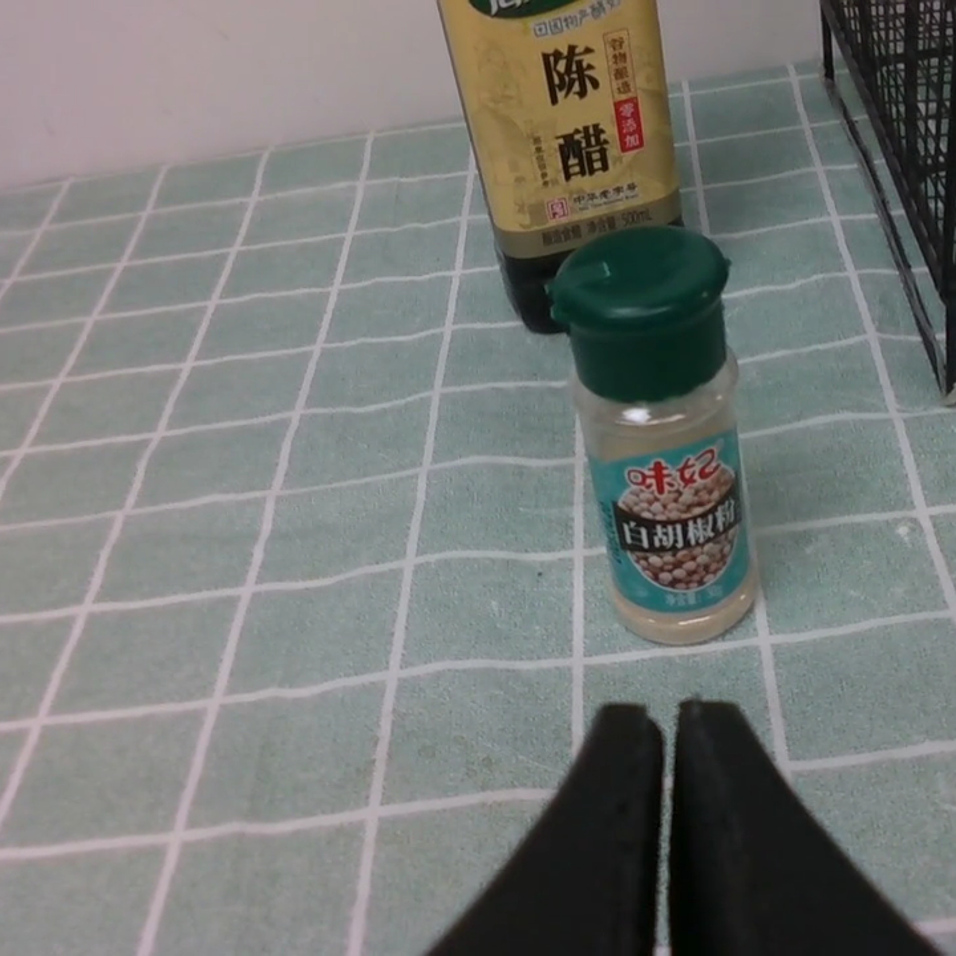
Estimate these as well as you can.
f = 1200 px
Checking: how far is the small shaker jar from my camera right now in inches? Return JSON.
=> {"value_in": 10.6}
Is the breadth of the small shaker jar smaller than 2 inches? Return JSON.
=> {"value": true}
